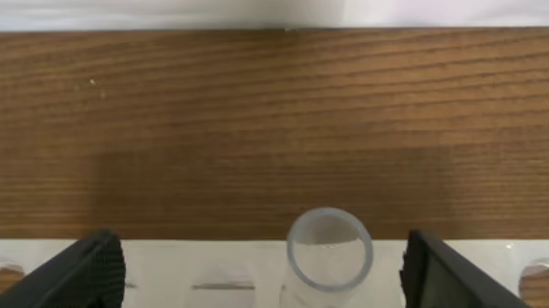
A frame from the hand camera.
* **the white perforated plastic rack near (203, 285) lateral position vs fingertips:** left: 0.7in
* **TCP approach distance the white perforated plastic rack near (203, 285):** 0.4in
